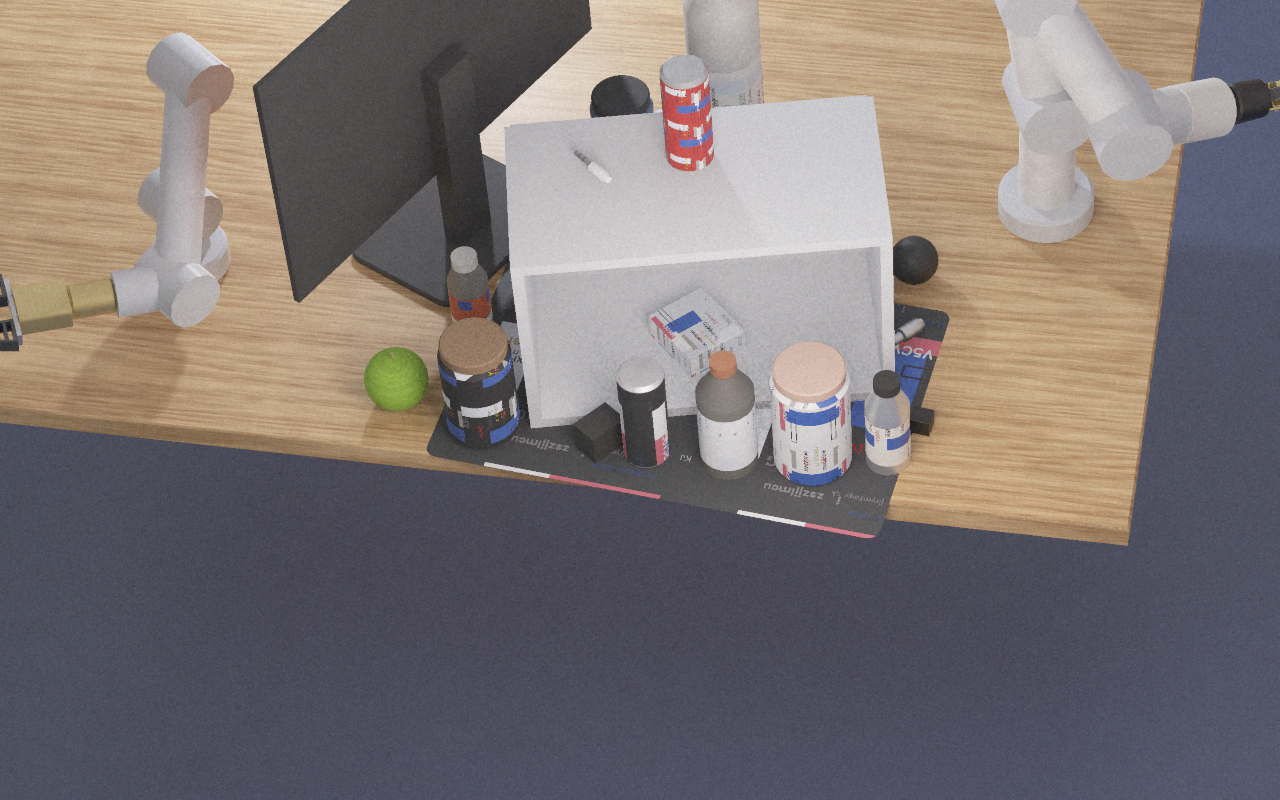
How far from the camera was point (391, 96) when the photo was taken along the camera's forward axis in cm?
415.8

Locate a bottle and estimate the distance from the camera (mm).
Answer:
(887,425), 4051 mm

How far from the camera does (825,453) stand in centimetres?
406.6

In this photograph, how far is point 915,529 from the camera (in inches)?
196.84

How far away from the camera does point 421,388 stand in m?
4.192

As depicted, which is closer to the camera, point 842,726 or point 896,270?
point 896,270

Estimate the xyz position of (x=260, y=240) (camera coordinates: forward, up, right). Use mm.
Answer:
(4418, 190, -452)

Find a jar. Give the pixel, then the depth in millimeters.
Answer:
(478,383), 4087 millimeters

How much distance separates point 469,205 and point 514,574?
79.4 cm

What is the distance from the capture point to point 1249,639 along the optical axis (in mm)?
4842

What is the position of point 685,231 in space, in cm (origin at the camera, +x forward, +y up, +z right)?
(401.8, 18.2, 4.9)

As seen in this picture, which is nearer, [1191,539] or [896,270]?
[896,270]

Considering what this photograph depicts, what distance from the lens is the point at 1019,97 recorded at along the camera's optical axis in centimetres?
421.0

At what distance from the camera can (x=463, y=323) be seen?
13.499 feet

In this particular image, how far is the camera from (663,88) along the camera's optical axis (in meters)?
3.995

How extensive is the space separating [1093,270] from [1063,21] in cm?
35.3

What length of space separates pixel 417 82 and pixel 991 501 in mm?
799

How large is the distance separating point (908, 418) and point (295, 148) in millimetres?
731
